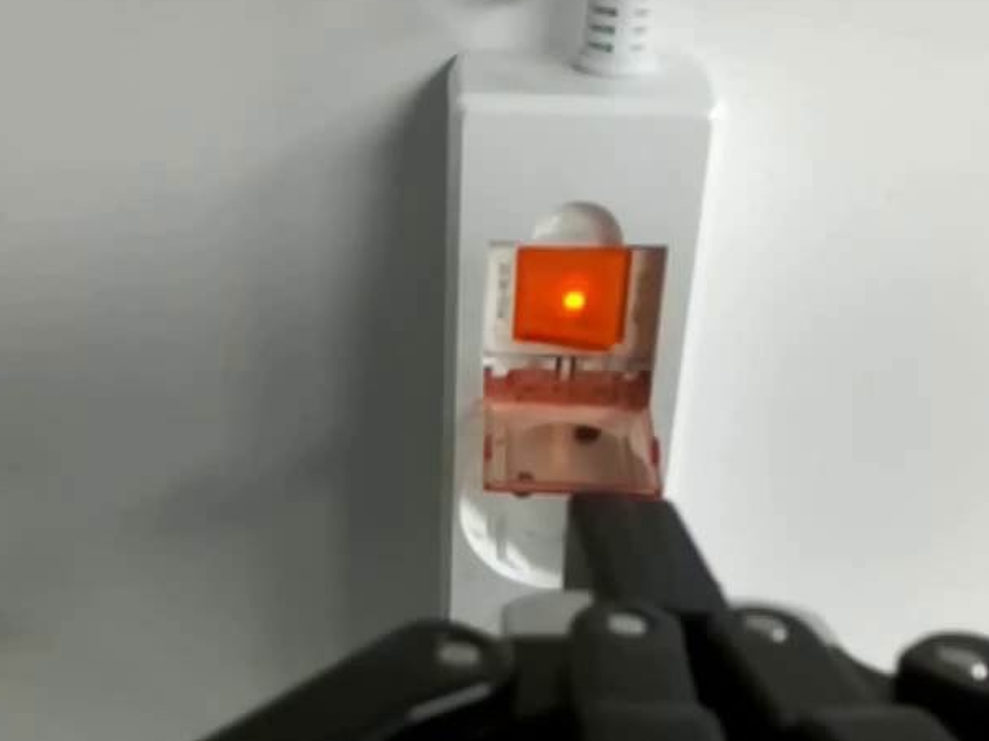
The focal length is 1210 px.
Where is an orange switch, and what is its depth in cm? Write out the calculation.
Location: (569, 277)
Edge pixels: (514, 293), (624, 300)
Size in the image = √((624 − 514)² + (300 − 293)²) = 110 px
True size ≈ 2.1 cm
Depth = focal length × true size ÷ size in the image = 1210 × 2.1 ÷ 110 = 23.1 cm
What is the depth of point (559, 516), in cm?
25.8
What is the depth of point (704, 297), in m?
0.267
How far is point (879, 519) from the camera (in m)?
0.293
